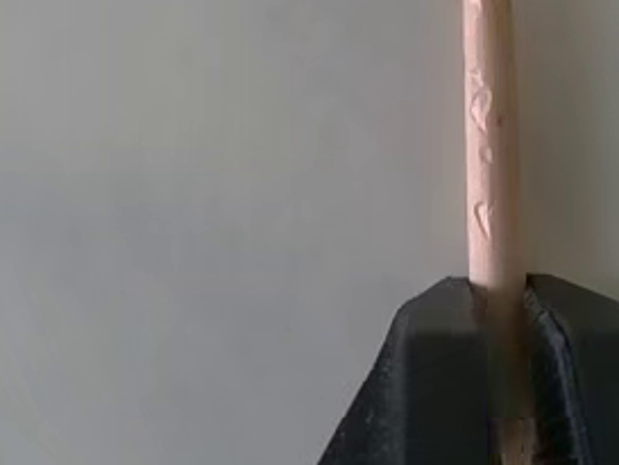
The camera is separated from pixel <611, 354> by 72 mm.
Measured from the camera, pixel <62, 203> is 115 mm away.
Pixel <216, 1> has a depth from the camera of 115 mm.
The estimated distance from pixel <259, 264> to pixel <62, 203> is 26 mm.
Of pixel <518, 98> and pixel <592, 432>, the one in front from the camera's view is pixel <592, 432>.
The direct distance between pixel <180, 21> and pixel <518, 98> works out to 44 mm.
Relative to the camera, pixel <180, 21> sits at a depth of 116 mm.
From the viewpoint of this photo, pixel <259, 264> is 112 mm away.
